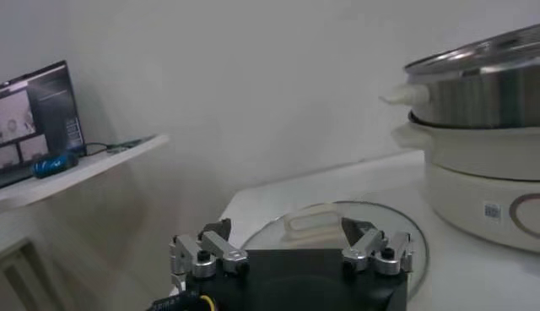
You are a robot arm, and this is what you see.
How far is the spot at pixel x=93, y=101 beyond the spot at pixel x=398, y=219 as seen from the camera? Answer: 36.5 cm
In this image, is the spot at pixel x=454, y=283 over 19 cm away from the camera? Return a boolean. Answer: True
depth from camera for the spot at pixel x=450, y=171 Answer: 34.5 cm
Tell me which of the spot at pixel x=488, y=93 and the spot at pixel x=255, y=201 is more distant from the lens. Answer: The spot at pixel x=255, y=201
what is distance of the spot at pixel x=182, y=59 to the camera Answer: 71.7 cm
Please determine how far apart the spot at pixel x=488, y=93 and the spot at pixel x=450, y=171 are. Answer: 11.2 cm
